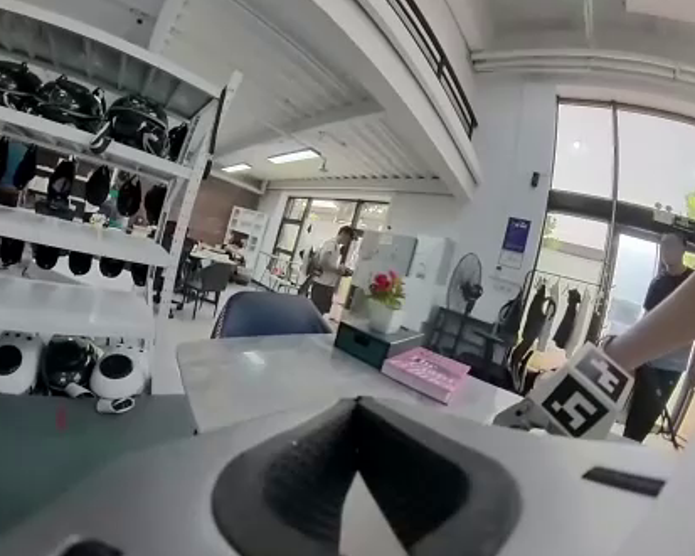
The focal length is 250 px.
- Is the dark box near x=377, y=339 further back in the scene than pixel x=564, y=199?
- no
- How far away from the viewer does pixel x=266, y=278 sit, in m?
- The depth is 5.461m.
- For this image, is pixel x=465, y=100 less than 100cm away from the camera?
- no
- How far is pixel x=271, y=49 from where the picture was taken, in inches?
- It's about 67.5in away.
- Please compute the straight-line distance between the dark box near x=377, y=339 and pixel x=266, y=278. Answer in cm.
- Around 522.4cm, point to point.
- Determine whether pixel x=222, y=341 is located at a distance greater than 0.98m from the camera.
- no
